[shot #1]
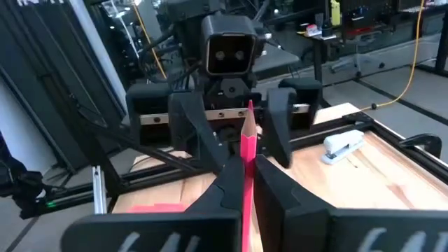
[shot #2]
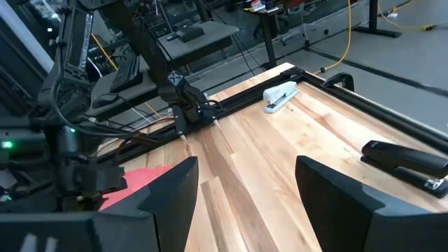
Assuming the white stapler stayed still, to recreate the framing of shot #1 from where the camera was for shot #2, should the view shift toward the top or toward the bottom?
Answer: Toward the top.
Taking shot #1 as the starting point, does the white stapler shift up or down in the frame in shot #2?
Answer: Up.
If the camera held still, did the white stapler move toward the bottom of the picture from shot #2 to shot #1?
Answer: Yes.
